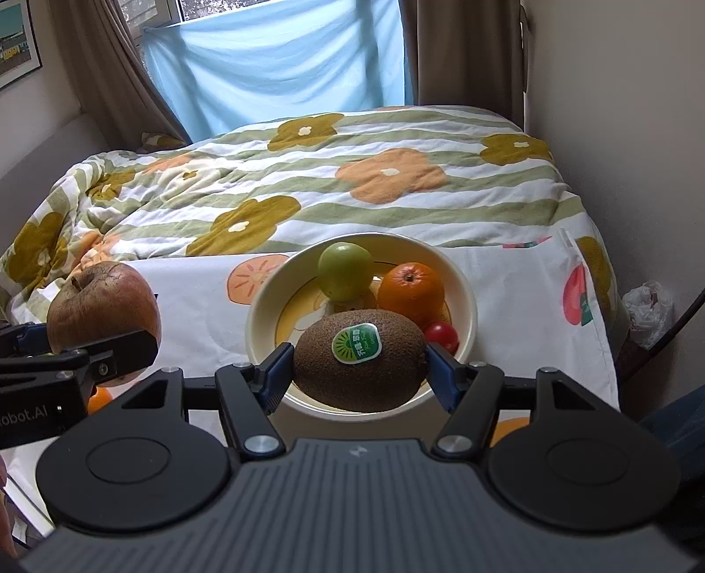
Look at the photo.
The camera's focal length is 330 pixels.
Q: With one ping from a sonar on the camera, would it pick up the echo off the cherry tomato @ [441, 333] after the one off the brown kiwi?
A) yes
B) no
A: A
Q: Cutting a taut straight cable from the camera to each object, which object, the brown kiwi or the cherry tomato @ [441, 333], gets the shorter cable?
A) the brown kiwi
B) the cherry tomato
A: A
